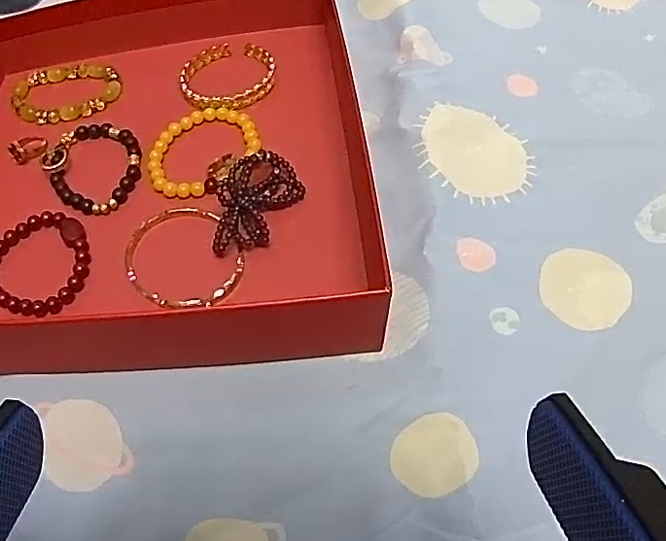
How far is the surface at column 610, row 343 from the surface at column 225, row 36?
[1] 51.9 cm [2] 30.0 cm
2
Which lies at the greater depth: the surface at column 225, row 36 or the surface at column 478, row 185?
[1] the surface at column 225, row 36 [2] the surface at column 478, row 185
1
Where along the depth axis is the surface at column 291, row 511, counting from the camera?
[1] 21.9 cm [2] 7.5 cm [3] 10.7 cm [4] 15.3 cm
1
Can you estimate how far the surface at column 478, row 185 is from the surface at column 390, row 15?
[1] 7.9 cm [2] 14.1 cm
2
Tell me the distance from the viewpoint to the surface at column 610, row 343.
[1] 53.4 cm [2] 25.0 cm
2
